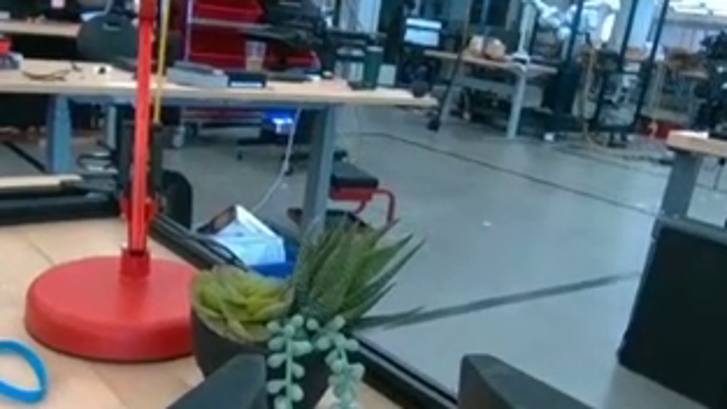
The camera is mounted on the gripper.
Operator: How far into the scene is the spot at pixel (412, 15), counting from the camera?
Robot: ~5.475 m
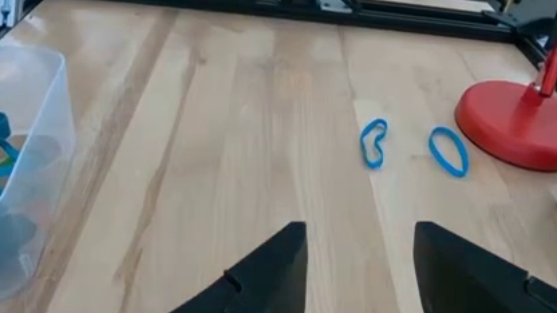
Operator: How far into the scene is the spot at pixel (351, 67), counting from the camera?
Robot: ~0.567 m
